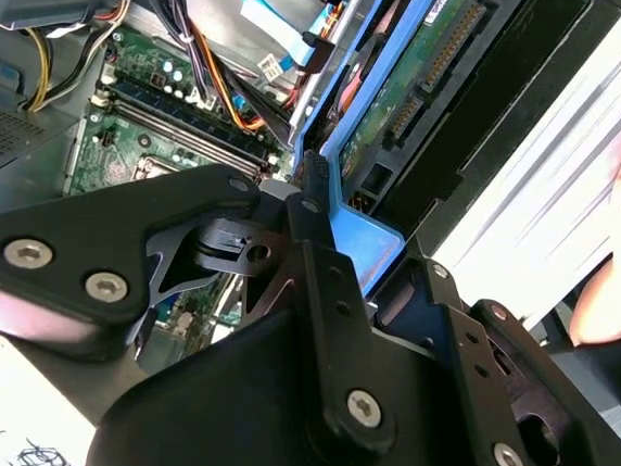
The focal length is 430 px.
nearer the camera, the spot at pixel (504, 360) or the spot at pixel (333, 389) - the spot at pixel (333, 389)
farther object (the spot at pixel (47, 280) | the spot at pixel (574, 449)) - the spot at pixel (574, 449)
the spot at pixel (334, 368) z distance from camera - 67mm
estimated 3D distance, the spot at pixel (111, 375) to the spot at pixel (104, 240) - 23mm
direct distance the spot at pixel (574, 449)–the spot at pixel (334, 368) - 57mm
the spot at pixel (111, 375) observed depth - 65mm
spatial distance the spot at pixel (333, 389) to the spot at pixel (47, 280) - 45mm
the spot at pixel (104, 240) range from camera - 74mm
